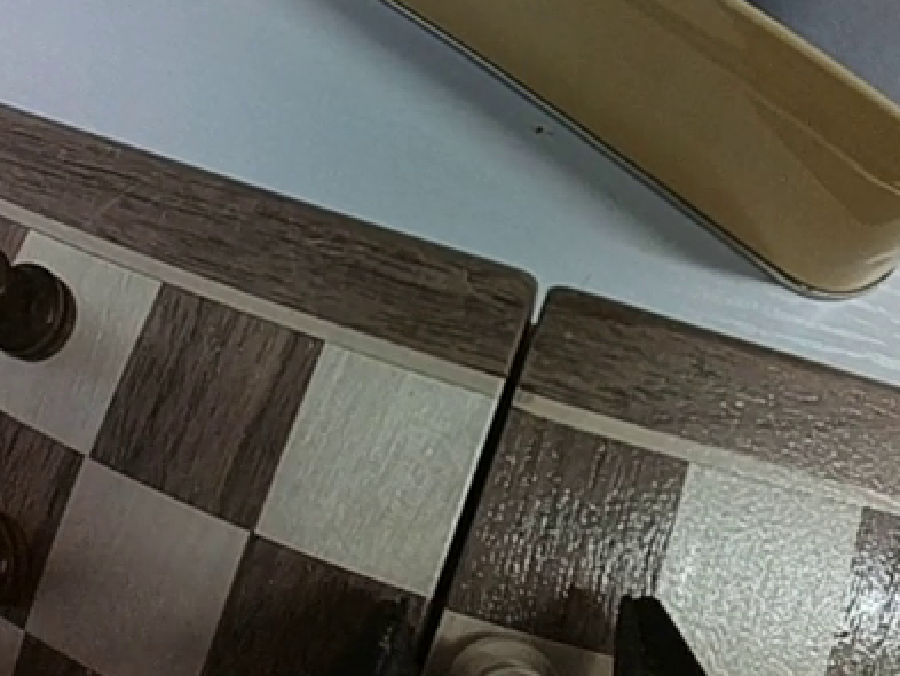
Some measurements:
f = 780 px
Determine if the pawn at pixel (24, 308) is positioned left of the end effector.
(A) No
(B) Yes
B

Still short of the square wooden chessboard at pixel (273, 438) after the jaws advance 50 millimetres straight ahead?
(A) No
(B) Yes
A

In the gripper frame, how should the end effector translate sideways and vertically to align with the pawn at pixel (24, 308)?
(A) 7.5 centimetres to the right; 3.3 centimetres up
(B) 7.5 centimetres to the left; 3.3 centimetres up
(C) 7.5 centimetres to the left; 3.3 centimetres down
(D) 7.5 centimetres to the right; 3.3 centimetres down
B

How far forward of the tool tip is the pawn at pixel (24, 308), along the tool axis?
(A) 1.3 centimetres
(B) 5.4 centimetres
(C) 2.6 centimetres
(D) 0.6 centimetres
C

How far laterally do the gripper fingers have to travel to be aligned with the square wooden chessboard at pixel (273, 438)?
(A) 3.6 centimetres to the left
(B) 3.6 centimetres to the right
A

